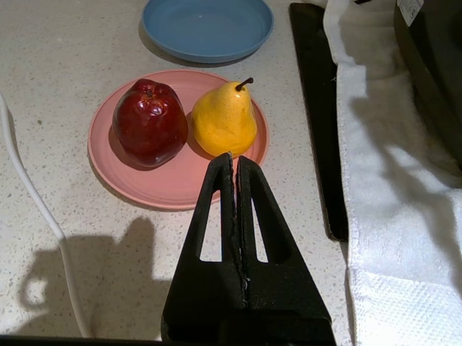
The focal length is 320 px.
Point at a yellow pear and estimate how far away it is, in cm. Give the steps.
Location: (223, 119)
Endpoints: (191, 121), (253, 116)
Span in the image = √((253 - 191)² + (121 - 116)²) = 62 px
True span ≈ 6.5 cm
Distance = focal length · true span / span in the image = 320 · 6.5 / 62 = 33.5 cm
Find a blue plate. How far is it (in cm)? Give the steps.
Location: (208, 31)
Endpoints: (145, 31), (271, 31)
Span in the image = 271 - 145 = 126 px
True span ≈ 19.1 cm
Distance = focal length · true span / span in the image = 320 · 19.1 / 126 = 48.5 cm
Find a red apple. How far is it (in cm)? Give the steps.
Location: (149, 116)
Endpoints: (130, 88), (171, 158)
Span in the image = √((171 - 130)² + (158 - 88)²) = 81 px
True span ≈ 7.8 cm
Distance = focal length · true span / span in the image = 320 · 7.8 / 81 = 30.8 cm
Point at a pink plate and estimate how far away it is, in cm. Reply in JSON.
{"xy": [164, 186], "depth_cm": 34.3}
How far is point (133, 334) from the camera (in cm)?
27.1
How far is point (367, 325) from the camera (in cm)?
27.6
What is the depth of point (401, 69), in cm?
44.6
